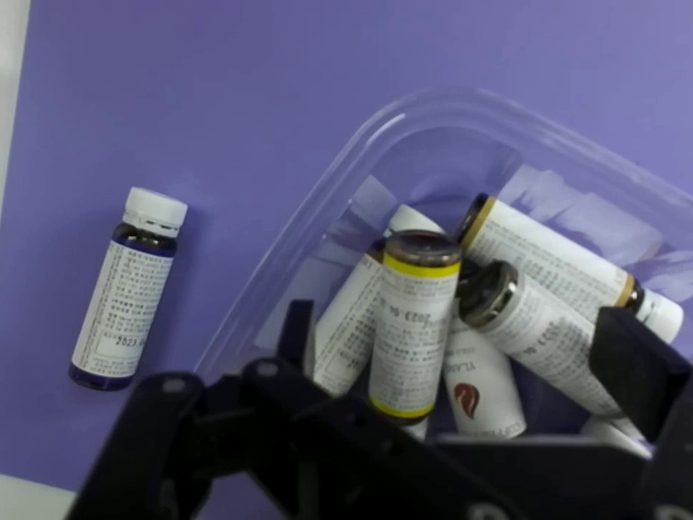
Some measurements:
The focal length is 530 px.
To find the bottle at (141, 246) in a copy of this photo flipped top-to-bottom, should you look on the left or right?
left

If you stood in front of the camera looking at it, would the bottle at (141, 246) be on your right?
yes

